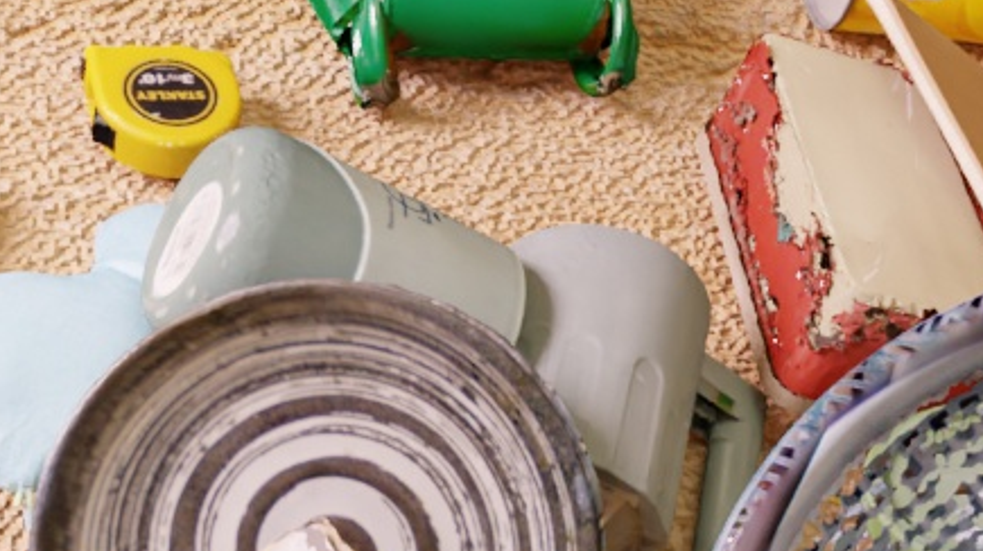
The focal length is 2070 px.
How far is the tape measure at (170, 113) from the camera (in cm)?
79.7
